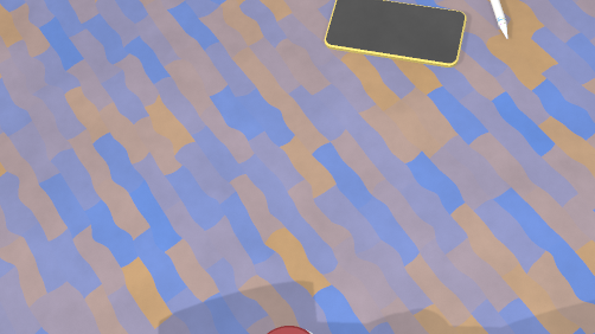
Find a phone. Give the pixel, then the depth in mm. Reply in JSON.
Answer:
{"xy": [396, 30], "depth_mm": 923}

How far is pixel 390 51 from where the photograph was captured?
2.992 feet

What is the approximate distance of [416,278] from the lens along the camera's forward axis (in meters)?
0.81

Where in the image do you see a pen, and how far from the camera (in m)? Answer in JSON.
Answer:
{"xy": [496, 5], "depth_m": 0.917}

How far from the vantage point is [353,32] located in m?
0.93

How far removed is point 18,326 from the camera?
84.6 cm

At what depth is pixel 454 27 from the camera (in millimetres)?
914

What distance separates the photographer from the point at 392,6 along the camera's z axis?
36.90 inches

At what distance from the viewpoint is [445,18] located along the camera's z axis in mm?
921

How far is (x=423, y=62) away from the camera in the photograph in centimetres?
90.4
